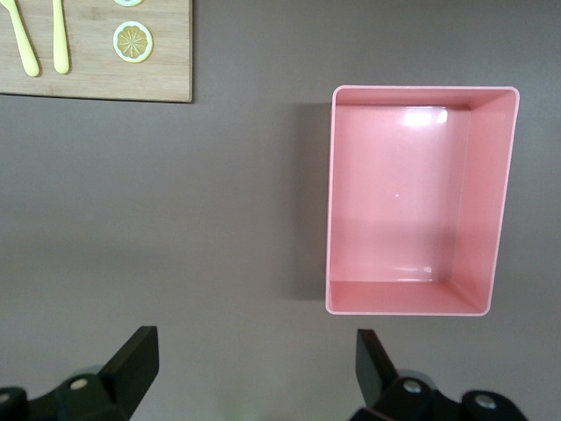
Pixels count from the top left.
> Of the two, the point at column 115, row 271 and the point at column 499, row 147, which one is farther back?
point at column 115, row 271
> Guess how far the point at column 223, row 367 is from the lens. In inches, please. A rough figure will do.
25
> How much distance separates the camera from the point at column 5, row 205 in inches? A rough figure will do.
23
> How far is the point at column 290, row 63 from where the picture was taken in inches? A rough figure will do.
20
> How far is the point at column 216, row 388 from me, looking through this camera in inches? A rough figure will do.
25
